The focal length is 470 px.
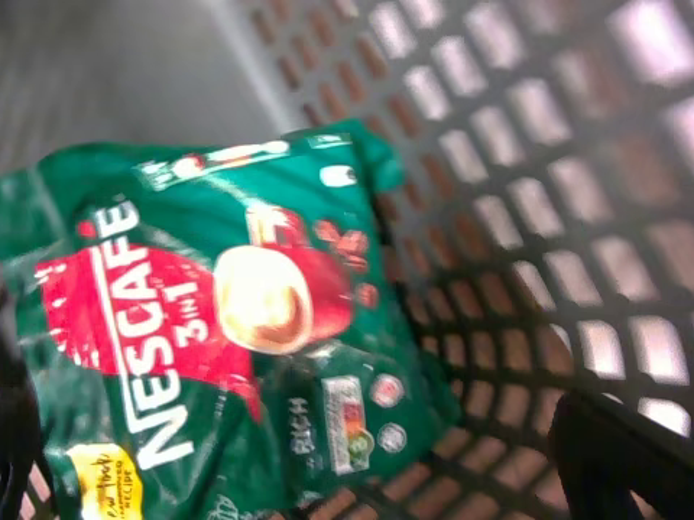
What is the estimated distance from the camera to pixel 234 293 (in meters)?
0.230

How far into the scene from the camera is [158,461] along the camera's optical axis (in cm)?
22.1

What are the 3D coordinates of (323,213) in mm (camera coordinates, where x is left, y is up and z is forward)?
(12, 23, 230)

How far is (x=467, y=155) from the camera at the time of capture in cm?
24.1

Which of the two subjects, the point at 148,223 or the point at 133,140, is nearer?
the point at 148,223

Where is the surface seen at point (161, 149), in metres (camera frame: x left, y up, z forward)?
(0.093, 0.055, 0.226)

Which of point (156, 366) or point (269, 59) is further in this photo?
point (269, 59)

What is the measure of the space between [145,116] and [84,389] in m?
0.173

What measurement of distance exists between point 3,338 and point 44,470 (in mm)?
74

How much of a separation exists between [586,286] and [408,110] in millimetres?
123

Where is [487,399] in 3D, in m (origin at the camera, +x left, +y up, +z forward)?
(-0.078, -0.078, 0.273)

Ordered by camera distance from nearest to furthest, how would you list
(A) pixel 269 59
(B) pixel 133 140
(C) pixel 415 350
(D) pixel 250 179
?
1. (D) pixel 250 179
2. (C) pixel 415 350
3. (B) pixel 133 140
4. (A) pixel 269 59

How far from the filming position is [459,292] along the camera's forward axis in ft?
0.940

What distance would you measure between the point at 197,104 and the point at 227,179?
4.52 inches

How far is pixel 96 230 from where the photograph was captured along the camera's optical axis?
0.756 ft

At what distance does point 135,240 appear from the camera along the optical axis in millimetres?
230

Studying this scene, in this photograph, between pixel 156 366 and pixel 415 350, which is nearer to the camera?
pixel 156 366

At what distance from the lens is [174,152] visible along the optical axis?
0.736 feet

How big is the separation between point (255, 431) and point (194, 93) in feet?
0.723

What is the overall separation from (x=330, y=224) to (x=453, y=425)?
0.453ft

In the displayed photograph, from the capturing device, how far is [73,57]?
0.912 ft

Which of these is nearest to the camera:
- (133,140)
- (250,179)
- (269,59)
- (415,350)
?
(250,179)

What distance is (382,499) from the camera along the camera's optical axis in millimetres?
245
